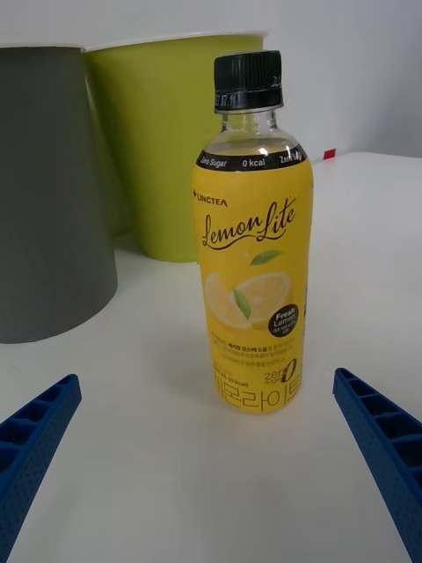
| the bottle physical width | 0.060 m |
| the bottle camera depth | 0.168 m |
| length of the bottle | 0.199 m |
